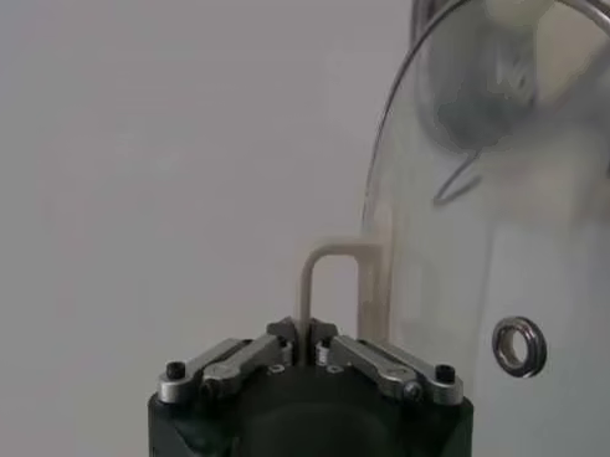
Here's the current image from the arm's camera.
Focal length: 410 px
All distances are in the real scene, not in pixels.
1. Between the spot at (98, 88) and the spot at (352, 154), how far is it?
34.7cm.
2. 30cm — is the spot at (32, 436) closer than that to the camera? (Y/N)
N.
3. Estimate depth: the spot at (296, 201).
55.4cm.
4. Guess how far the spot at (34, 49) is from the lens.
50.8cm.
